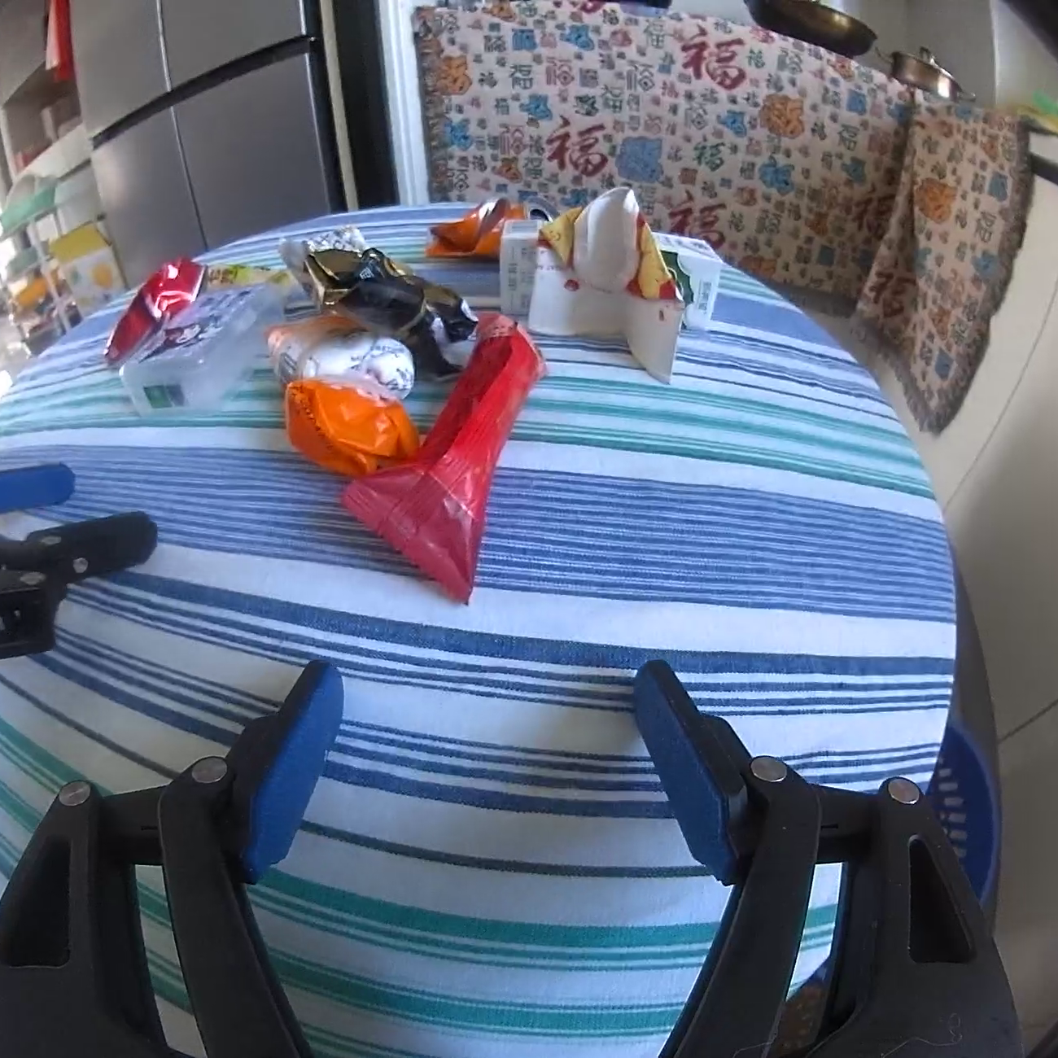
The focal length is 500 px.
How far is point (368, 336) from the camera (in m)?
0.169
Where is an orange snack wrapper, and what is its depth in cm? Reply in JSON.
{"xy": [356, 431], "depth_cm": 14.6}
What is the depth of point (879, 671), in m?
0.111
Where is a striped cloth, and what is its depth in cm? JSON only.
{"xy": [487, 883], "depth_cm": 8.7}
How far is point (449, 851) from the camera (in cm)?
9.2
